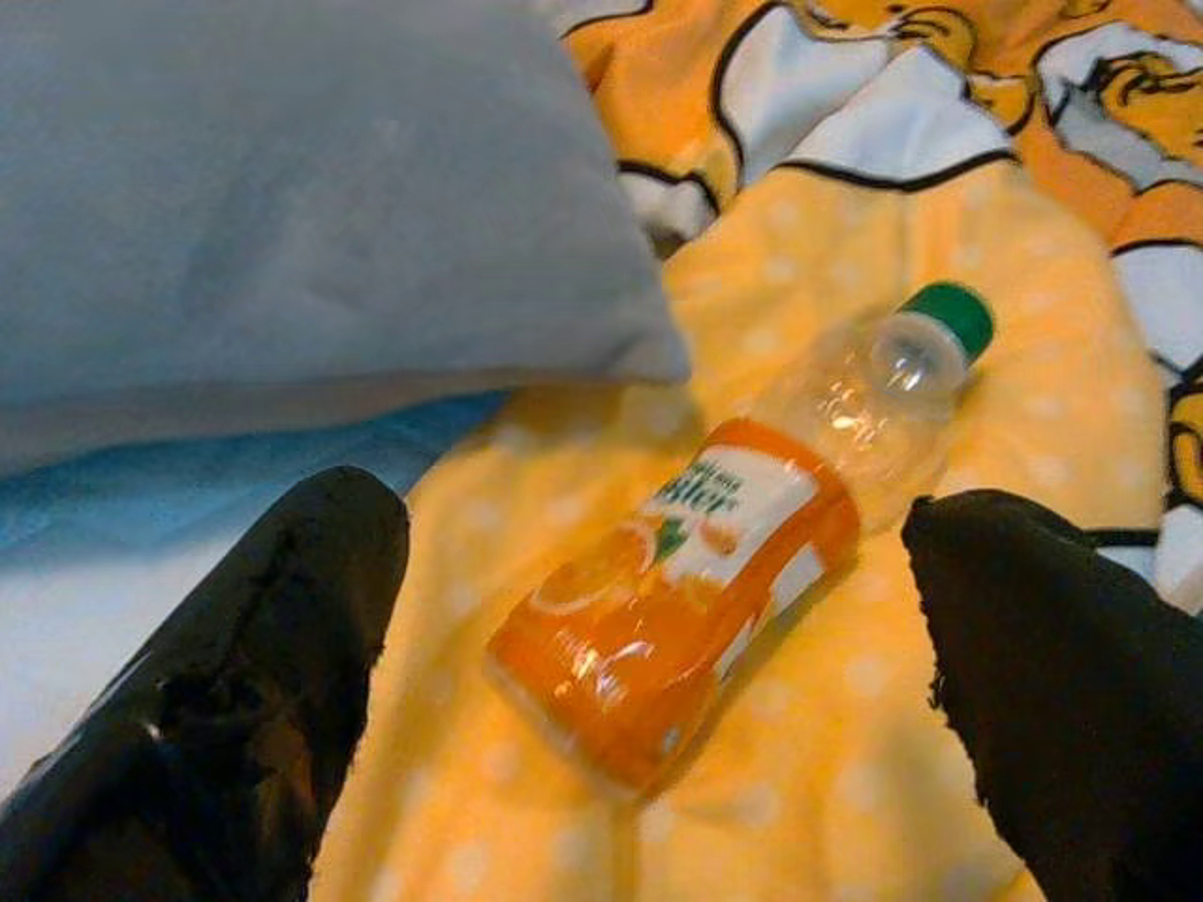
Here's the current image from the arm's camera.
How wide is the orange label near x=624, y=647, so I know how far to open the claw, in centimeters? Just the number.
4.8
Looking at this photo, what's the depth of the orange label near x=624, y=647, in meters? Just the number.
0.190
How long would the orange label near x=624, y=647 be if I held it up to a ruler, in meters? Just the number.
0.100
